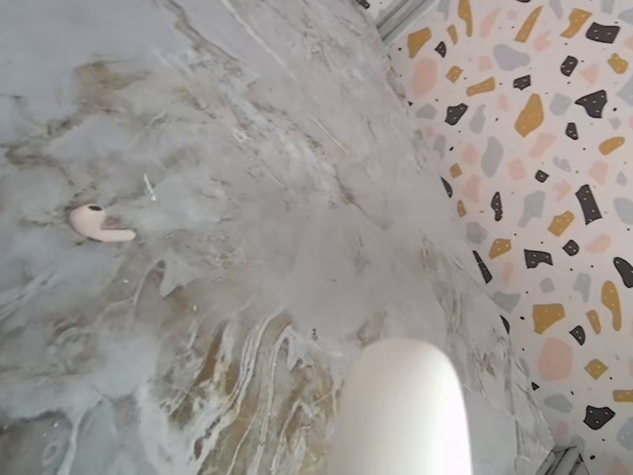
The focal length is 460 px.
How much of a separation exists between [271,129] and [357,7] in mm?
446

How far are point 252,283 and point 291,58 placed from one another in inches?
11.26

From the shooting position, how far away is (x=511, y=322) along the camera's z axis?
695 millimetres

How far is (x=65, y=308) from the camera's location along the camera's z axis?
24.4 cm

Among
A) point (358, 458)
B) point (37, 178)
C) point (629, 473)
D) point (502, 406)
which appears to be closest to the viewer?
point (358, 458)

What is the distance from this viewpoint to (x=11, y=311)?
229mm

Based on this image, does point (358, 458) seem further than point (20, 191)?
No

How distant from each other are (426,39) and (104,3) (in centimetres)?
59.1

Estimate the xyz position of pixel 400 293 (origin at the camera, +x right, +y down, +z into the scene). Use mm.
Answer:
(88, 55, 464)

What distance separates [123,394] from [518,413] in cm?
47.0

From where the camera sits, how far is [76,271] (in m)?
0.26

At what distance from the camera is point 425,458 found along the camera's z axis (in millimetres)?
58

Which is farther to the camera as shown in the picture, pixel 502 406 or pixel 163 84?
pixel 502 406

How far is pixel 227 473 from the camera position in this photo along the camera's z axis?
0.26 m

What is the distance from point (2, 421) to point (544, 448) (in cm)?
56.9

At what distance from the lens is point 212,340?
290mm

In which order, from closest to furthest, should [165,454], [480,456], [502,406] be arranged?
[165,454] < [480,456] < [502,406]

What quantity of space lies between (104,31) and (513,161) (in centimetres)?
57.9

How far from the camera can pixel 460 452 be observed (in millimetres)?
61

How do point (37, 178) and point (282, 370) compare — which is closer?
point (37, 178)

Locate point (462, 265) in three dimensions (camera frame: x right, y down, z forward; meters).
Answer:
(0.204, 0.038, 0.614)

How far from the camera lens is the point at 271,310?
33.3cm

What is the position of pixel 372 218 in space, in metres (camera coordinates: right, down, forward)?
(0.063, -0.017, 0.492)
